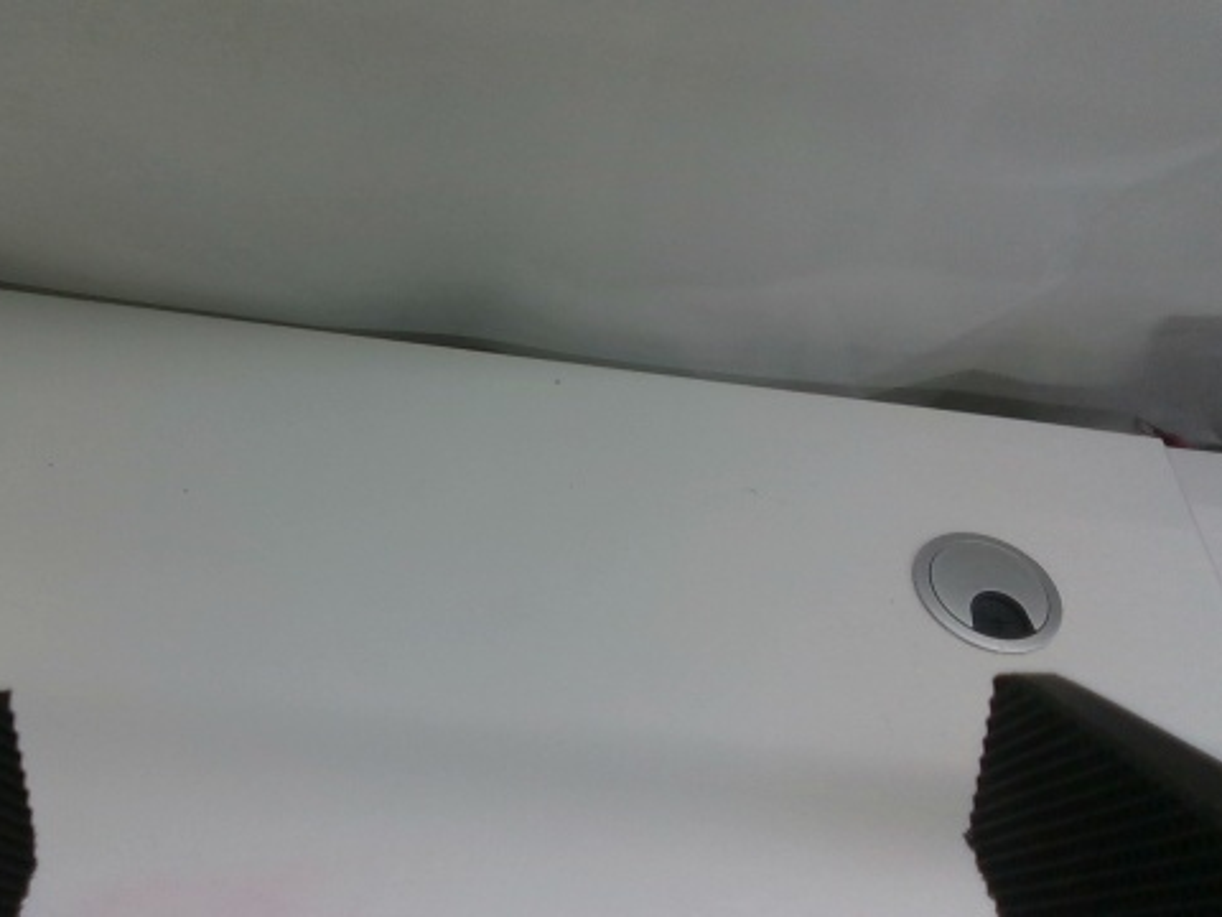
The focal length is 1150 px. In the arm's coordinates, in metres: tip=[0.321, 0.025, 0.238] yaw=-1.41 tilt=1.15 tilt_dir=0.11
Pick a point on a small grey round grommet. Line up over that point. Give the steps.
Small grey round grommet: at (989, 594)
Where the gripper would land: below the image
Error right in the image: about 0.217 m
Error up in the image: about 0.217 m
Image right, in the arm's axes = (cos(yaw), sin(yaw)) = (cos(-1.41), sin(-1.41)) = (0.160, -0.987)
Image up, in the arm's axes = (-sin(yaw), cos(yaw)) = (0.987, 0.160)
Move = error right * image right + error up * image up = 0.217 * (0.160, -0.987) + 0.217 * (0.987, 0.160) = (0.249, -0.179) m
Goal = tip + move = (0.321, 0.025) + (0.249, -0.179) = (0.570, -0.154) m
Distance to move = sqrt(0.249^2 + (-0.179)^2) = 0.307 m
Already lined up (within 0.02 m)? 0.307 >= 0.02, so no
